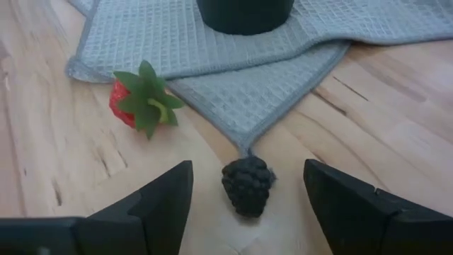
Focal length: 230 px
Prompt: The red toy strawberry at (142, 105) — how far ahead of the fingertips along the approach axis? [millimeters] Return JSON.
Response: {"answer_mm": 24}

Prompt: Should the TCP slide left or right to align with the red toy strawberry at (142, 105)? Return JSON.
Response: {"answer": "left"}

